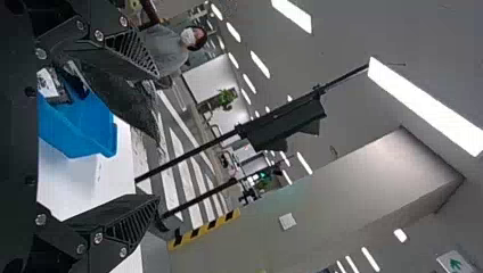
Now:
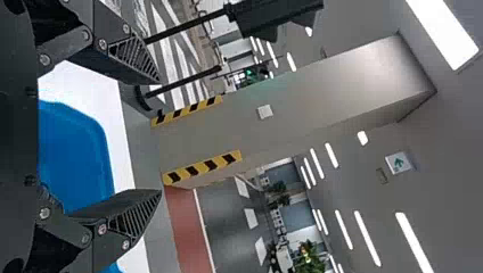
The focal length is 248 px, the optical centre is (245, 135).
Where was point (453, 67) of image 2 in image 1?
[473, 154]
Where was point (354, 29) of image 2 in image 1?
[358, 126]
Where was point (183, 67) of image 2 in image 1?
[199, 180]
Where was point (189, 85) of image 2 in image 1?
[206, 200]
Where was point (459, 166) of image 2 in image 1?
out of view
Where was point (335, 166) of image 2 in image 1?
[377, 271]
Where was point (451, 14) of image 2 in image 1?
[447, 108]
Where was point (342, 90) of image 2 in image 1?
[363, 188]
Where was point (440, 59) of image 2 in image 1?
[454, 147]
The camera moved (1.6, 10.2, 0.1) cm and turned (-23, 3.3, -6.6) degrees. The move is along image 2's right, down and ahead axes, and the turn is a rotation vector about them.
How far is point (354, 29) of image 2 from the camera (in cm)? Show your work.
In image 1: (358, 126)
Lens distortion: small
Corrected for the turn = (358, 126) rotated by (23, -3.3, 6.6) degrees = (357, 35)
Parallax in y = 35 - 29 = 6 px, too small to triangulate
Depth: about 326.0 cm
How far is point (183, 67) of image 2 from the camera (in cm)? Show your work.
In image 1: (199, 180)
Lens distortion: small
Corrected for the turn = (199, 180) rotated by (23, -3.3, 6.6) degrees = (184, 72)
Parallax in y = 72 - 67 = 5 px, too small to triangulate
Depth: about 518.8 cm
